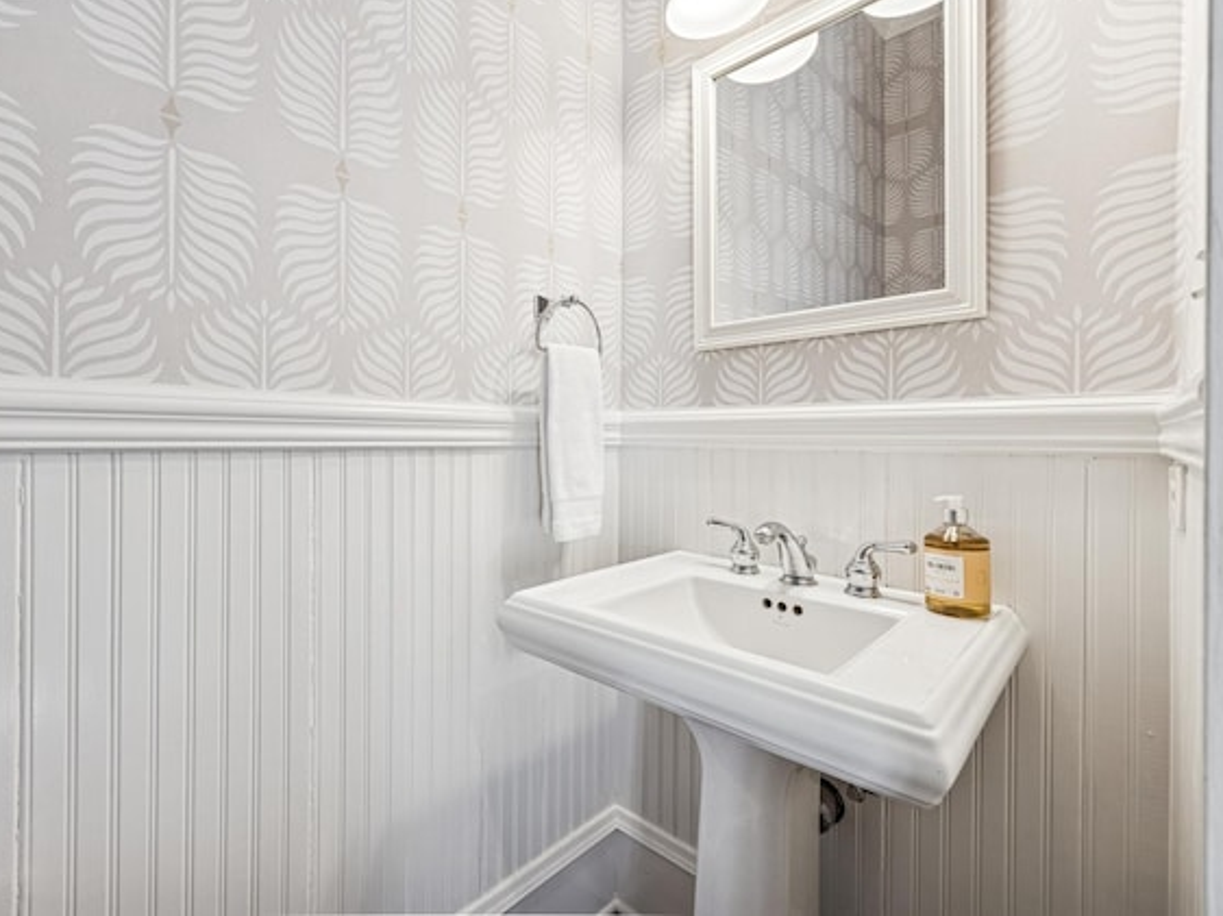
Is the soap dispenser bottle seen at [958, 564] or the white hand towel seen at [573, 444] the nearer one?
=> the soap dispenser bottle
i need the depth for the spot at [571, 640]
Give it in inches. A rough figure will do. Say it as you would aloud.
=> thirty-eight inches
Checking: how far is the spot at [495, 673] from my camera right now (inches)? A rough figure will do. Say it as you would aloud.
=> fifty-two inches
